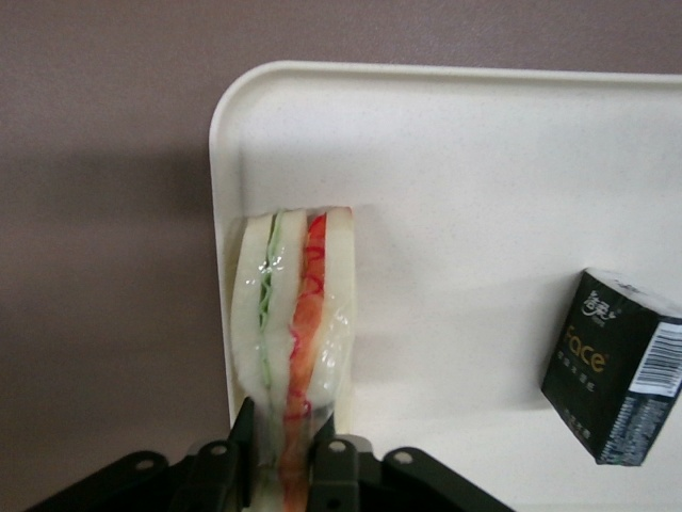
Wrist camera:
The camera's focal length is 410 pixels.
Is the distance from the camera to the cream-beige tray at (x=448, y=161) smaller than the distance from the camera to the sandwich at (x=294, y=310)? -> no
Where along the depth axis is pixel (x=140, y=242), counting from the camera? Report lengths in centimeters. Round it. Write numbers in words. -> twenty-one centimetres
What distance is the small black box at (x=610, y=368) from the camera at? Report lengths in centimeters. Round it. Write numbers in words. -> eighteen centimetres
